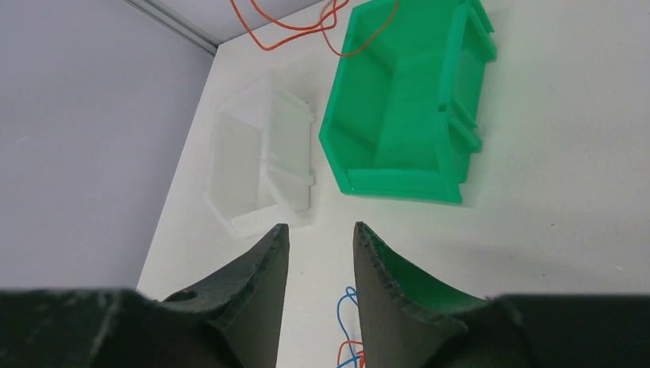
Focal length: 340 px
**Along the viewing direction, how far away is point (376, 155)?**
About 14.2 inches from the camera.

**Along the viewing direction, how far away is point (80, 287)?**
About 25.0 inches from the camera.

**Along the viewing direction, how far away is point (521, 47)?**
About 11.8 inches from the camera.

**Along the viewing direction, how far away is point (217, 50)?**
About 29.0 inches from the camera.

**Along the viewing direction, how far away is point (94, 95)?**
About 24.6 inches from the camera.

